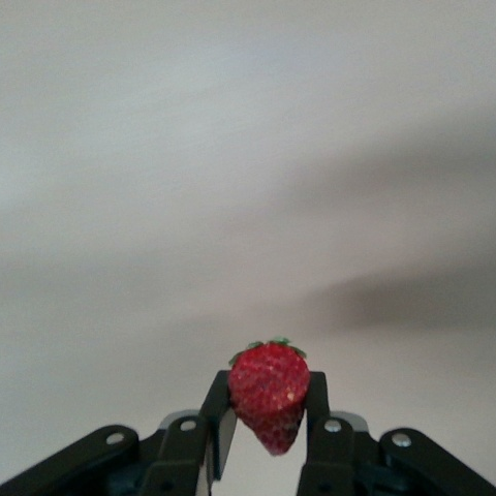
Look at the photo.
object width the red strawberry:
26 mm
